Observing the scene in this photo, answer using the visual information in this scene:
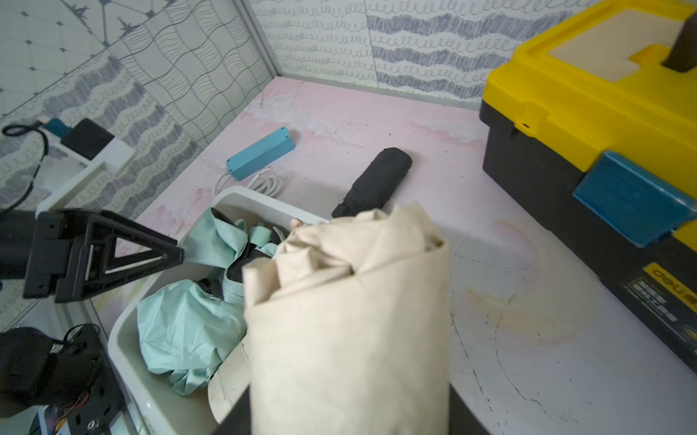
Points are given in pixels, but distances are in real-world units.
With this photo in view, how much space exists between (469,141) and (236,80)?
0.679 m

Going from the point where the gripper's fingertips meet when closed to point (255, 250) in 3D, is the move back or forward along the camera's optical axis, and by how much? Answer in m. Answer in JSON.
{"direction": "forward", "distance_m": 0.212}

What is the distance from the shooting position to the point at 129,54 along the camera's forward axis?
0.538 meters

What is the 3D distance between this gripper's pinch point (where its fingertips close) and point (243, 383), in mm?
180

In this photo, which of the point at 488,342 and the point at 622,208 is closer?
the point at 622,208

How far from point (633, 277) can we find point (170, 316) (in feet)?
1.555

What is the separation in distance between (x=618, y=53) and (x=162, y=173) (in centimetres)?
87.1

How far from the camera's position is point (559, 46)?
0.811ft

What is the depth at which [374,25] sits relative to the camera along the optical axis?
509mm

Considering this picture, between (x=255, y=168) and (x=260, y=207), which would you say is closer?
(x=260, y=207)

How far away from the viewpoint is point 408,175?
442 mm

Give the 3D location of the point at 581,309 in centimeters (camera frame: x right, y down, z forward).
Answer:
(27.2, 10.3, 28.0)

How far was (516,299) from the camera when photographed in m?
0.301

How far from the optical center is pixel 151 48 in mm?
564

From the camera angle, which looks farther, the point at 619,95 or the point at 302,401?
the point at 619,95

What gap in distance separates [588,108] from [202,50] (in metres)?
0.798

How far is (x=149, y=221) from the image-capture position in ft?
1.928

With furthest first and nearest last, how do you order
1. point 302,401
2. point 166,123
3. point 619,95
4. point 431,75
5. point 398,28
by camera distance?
1. point 166,123
2. point 431,75
3. point 398,28
4. point 619,95
5. point 302,401

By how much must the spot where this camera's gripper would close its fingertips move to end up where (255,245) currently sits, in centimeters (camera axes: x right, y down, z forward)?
(-11.6, -1.1, 21.9)

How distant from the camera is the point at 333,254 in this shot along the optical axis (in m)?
0.059

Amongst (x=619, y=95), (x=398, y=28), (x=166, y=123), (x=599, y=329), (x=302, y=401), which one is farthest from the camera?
(x=166, y=123)

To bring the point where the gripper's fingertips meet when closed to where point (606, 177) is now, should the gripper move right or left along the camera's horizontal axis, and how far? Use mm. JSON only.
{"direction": "right", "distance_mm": 222}

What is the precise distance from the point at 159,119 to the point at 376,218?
771 mm

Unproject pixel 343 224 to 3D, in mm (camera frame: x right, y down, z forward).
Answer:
(0, 3, 61)

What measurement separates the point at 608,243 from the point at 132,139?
879 millimetres

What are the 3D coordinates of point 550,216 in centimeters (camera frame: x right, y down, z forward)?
(26.1, 0.5, 30.9)

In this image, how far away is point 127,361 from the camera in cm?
24.1
